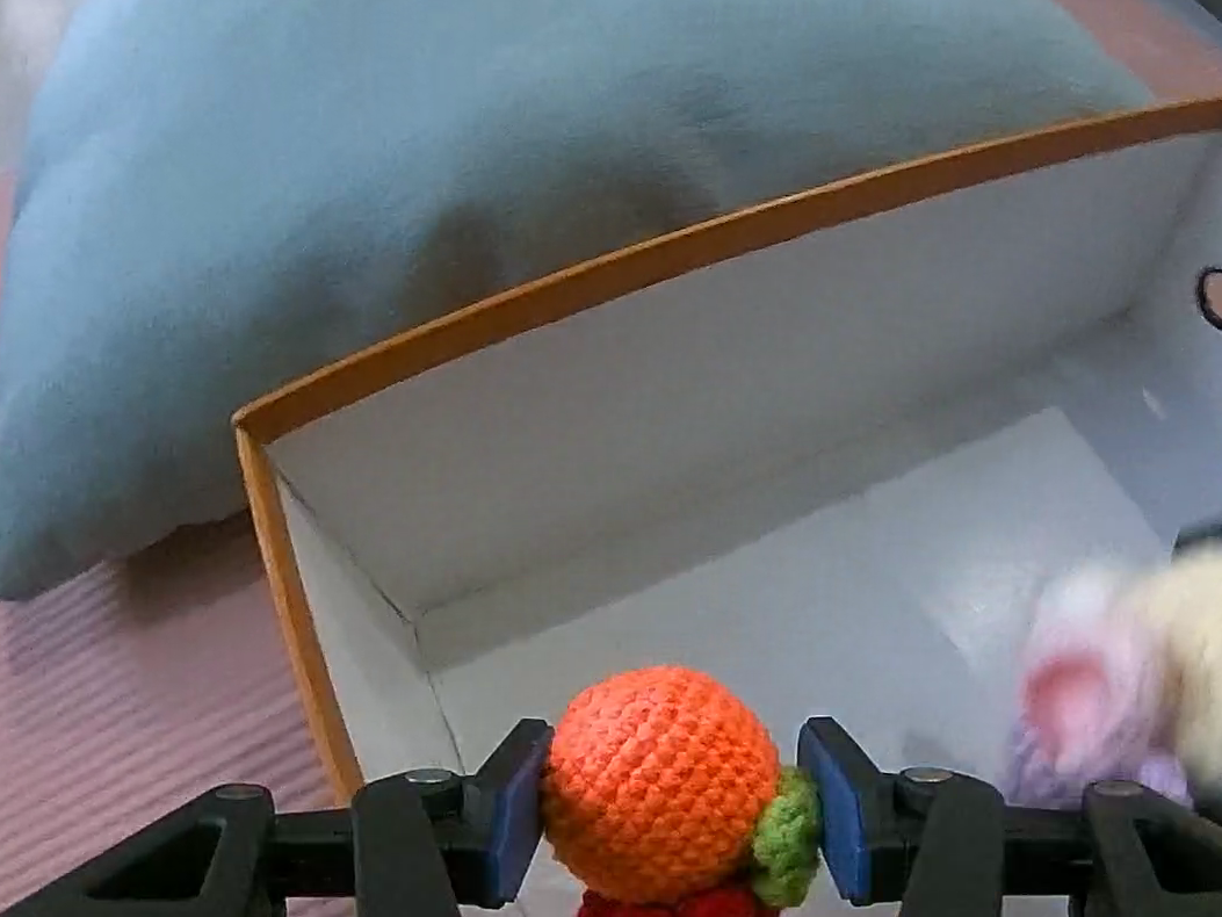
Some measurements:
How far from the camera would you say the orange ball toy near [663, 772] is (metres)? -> The camera is 0.120 metres from the orange ball toy near [663, 772].
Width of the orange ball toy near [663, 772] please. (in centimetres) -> Probably around 3.3 centimetres.
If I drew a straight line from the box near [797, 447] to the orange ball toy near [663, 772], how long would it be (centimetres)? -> I'd say 13.7 centimetres.
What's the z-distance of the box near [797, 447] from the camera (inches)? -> Estimated at 9.5 inches.
